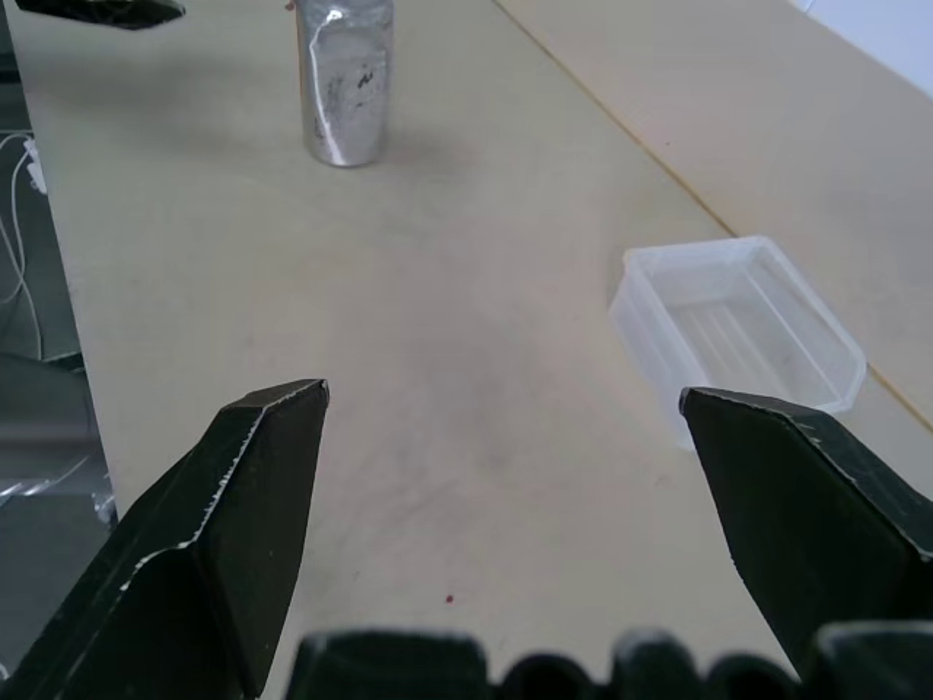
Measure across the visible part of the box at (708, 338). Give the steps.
True size ≈ 10.8 cm
Endpoints: (633, 357), (829, 308)
Size in the image = √((829 − 633)² + (357 − 308)²) = 202 px
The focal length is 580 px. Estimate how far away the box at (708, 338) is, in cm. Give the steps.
Depth = focal length × true size ÷ size in the image = 580 × 10.8 ÷ 202 = 31.0 cm
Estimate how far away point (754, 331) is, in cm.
33.3
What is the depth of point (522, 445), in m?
0.28
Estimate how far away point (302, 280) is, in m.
0.31
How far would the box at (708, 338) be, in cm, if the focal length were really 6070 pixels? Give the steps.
Depth = focal length × true size ÷ size in the image = 6070 × 10.8 ÷ 202 = 324.5 cm
